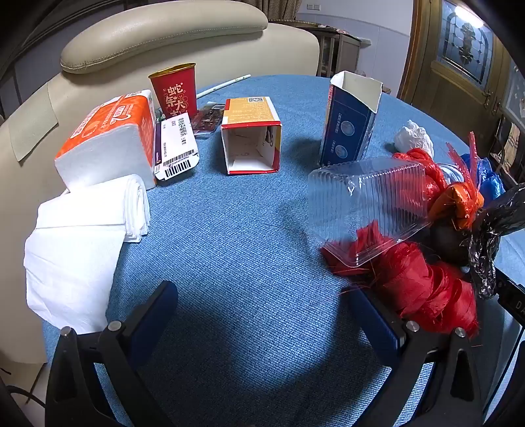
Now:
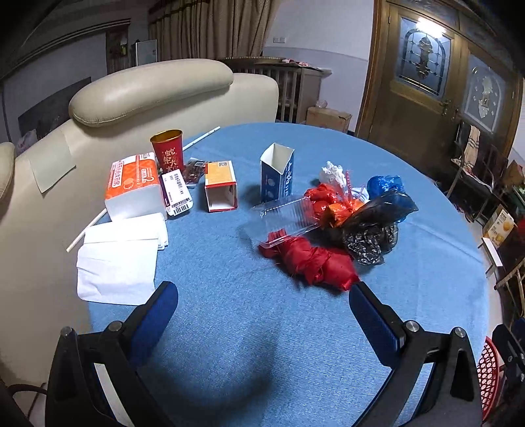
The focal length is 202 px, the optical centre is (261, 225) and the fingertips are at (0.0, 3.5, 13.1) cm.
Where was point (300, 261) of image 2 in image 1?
[413, 301]
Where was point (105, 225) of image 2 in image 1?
[60, 199]
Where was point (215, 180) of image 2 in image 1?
[240, 118]
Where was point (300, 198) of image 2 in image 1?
[406, 165]
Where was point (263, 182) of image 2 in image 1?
[330, 128]
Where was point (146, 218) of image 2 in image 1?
[111, 185]
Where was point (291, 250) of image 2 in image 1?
[400, 276]
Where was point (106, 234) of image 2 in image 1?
[58, 214]
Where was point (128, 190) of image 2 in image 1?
[86, 138]
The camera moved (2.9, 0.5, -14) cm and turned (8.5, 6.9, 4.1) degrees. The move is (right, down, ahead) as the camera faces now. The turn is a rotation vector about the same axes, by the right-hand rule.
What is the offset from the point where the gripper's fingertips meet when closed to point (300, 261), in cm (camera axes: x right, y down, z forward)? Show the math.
In image 1: (413, 301)
Lens distortion: too large to triangulate
Depth ≈ 22.2 cm
Right of the camera ≈ 4.5 cm
Down from the camera ≈ 4.1 cm
From the fingertips = (right, down, depth) - fingertips = (4.5, 4.1, 22.2) - (0.0, 3.5, 13.1) = (4.5, 0.6, 9.1) cm
Between the fingers? no
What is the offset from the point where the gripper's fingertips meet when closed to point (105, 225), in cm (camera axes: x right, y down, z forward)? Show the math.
In image 1: (60, 199)
Lens distortion: too large to triangulate
Depth ≈ 23.1 cm
Right of the camera ≈ -22.8 cm
Down from the camera ≈ 0.1 cm
From the fingertips = (right, down, depth) - fingertips = (-22.8, 0.1, 23.1) - (0.0, 3.5, 13.1) = (-22.8, -3.4, 10.0) cm
Between the fingers? no
